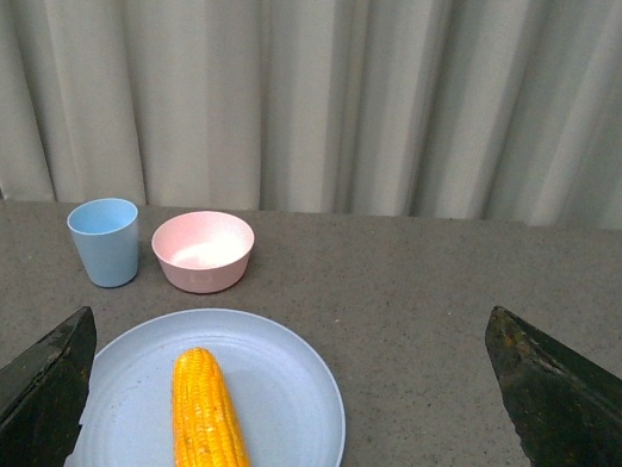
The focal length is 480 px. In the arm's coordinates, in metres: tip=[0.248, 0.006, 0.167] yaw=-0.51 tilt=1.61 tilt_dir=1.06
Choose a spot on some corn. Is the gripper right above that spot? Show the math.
Corn: pixel (209, 444)
Going straight down, the gripper lands: below the image
Offset right in the image: about -0.038 m
Offset up in the image: about 0.137 m
Image right, in the arm's axes = (cos(yaw), sin(yaw)) = (cos(-0.51), sin(-0.51)) = (0.873, -0.488)
Image up, in the arm's axes = (-sin(yaw), cos(yaw)) = (0.488, 0.873)
Move = offset right * image right + offset up * image up = -0.038 * (0.873, -0.488) + 0.137 * (0.488, 0.873) = (0.034, 0.138) m
New position = tip + move = (0.248, 0.006) + (0.034, 0.138) = (0.282, 0.144) m
Length of the move = sqrt(0.034^2 + 0.138^2) = 0.142 m
Lined up (within 0.02 m)? 0.142 >= 0.02, so no
